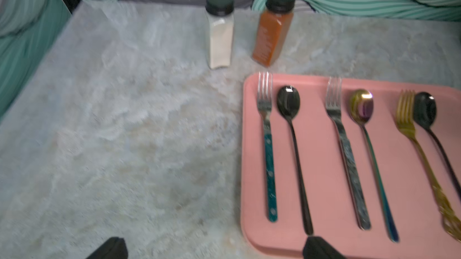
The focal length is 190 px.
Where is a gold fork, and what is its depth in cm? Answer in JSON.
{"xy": [405, 107], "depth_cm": 30.0}
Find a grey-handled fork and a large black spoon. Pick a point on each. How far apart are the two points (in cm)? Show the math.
Grey-handled fork: at (333, 103), depth: about 31.8 cm
Large black spoon: at (424, 100), depth: about 29.5 cm
Offset in the image plane: about 13.0 cm
Depth offset = 31.8 - 29.5 = 2.3 cm
Distance = sqrt(offset in the image plane^2 + depth offset^2) = sqrt(13.0^2 + 2.3^2) = 13.2 cm
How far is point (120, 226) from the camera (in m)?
0.24
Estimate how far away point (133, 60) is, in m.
0.37
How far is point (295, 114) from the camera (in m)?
0.30
